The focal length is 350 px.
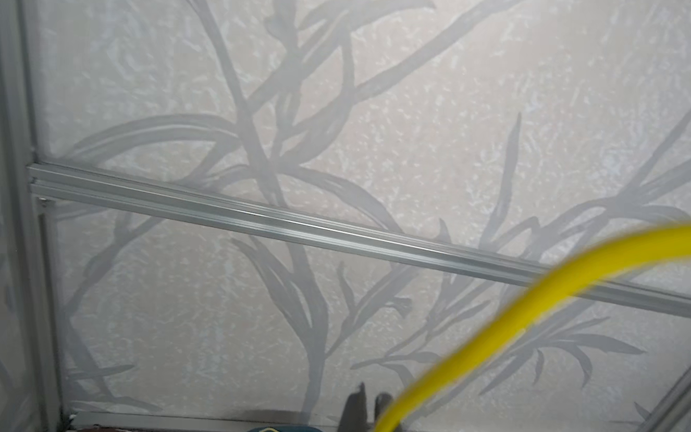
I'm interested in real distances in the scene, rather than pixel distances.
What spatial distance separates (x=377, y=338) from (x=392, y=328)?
1.26 inches

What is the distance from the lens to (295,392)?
642 mm

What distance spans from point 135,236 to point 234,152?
174 millimetres

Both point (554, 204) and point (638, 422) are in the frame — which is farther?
point (638, 422)

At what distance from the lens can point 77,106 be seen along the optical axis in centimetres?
41.1

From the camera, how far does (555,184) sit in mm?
505

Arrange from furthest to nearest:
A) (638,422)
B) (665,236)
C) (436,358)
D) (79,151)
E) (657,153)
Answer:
(638,422)
(436,358)
(657,153)
(79,151)
(665,236)

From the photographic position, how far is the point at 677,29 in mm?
417

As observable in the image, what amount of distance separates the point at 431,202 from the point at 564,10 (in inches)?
10.73

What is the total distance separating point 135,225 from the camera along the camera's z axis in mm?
480

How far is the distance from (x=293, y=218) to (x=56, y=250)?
0.31m

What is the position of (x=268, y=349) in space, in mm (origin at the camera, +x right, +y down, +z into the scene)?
(-125, 207, 594)

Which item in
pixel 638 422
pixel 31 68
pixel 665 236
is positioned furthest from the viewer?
pixel 638 422

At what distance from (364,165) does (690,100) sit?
0.47m

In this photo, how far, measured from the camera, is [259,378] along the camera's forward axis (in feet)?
2.03

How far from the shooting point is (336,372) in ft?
2.07

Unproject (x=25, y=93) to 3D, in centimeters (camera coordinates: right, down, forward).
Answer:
(-32.4, -11.7, 38.4)

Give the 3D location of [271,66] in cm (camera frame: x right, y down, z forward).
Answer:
(-8.3, -16.0, 41.0)

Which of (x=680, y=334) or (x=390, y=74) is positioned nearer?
(x=390, y=74)

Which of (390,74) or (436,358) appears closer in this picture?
(390,74)

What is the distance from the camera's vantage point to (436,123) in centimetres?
45.3

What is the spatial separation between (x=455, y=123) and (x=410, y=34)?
0.393 feet

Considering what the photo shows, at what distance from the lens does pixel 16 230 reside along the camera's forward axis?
0.43 m
